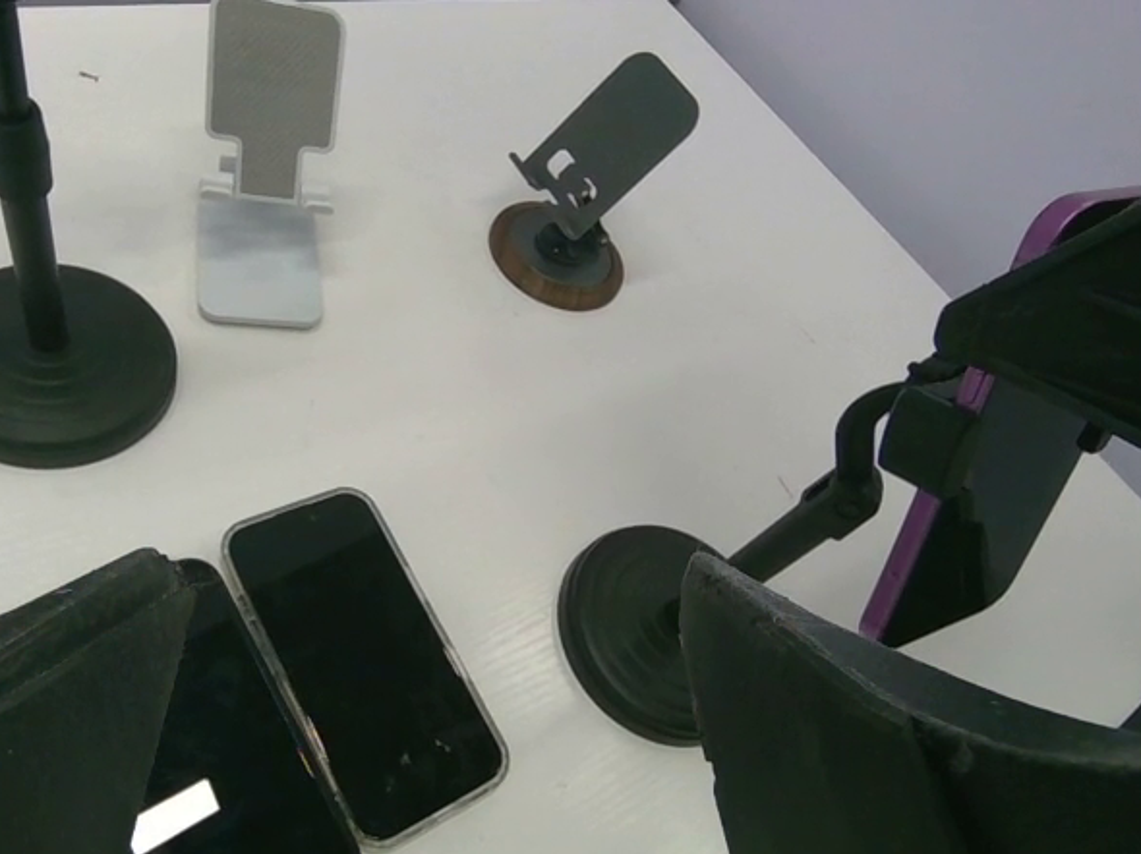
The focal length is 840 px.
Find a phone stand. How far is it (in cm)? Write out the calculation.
Location: (615, 136)
Opposite edges: (532, 295), (643, 53)
Size in the image = √((643 - 532)² + (295 - 53)²) = 266 px
Real size ≈ 15.0 cm
Depth = focal length · real size / size in the image = 840 · 15.0 / 266 = 47.4 cm
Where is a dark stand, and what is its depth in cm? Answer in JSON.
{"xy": [47, 385], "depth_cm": 37.5}
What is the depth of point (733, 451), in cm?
51.1
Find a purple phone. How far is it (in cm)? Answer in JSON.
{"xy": [964, 536], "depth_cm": 24.4}
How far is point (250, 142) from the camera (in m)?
0.42
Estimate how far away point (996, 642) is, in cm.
49.3
